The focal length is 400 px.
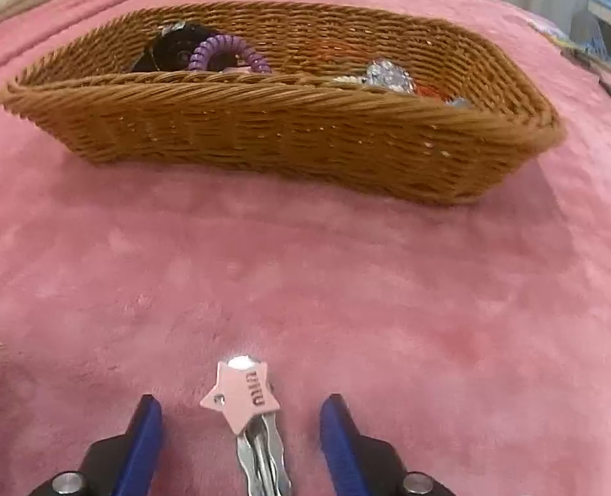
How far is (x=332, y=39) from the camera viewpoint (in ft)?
0.91

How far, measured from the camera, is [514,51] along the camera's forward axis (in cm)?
47.5

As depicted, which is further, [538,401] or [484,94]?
[484,94]

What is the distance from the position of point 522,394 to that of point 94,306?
0.539ft

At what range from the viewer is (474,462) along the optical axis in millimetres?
105

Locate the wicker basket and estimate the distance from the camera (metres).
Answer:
[279,128], 0.169 metres

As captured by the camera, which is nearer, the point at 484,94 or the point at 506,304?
the point at 506,304

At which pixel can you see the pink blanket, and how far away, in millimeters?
(507,376), 127 millimeters

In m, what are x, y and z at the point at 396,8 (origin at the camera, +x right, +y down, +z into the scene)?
(0.165, -0.402, 0.575)

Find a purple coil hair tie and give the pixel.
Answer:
(223, 53)

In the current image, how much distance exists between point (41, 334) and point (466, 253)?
18.1 cm

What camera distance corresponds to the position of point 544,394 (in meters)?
0.12

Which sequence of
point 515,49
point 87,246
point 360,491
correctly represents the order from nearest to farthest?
point 360,491
point 87,246
point 515,49

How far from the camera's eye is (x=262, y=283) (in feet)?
0.49

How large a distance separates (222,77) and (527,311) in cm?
15.5

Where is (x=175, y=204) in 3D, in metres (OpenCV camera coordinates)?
(-0.061, -0.022, 0.182)

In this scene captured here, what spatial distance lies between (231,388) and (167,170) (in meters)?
0.13

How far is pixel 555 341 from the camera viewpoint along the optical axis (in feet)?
0.46

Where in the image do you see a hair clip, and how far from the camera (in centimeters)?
(261, 441), 10.4 centimeters

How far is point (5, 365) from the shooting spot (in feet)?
0.38

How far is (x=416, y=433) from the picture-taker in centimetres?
11.2
